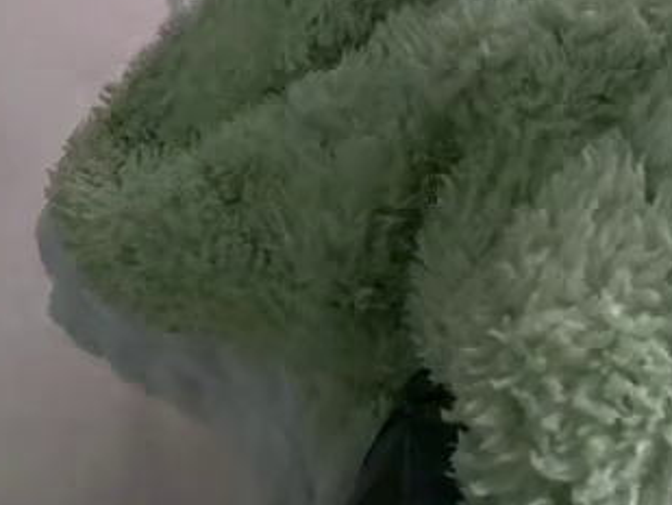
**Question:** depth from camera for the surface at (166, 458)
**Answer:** 18.8 centimetres

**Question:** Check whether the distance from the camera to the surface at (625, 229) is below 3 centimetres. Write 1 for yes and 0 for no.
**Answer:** 0

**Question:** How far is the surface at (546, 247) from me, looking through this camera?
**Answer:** 6.4 centimetres

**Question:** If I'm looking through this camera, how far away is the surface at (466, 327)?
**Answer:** 6.6 centimetres

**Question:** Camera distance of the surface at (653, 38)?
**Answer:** 7.1 centimetres

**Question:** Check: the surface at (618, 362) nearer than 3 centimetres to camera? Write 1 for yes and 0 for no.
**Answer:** 0

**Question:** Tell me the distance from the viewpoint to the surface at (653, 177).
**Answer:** 6.5 centimetres

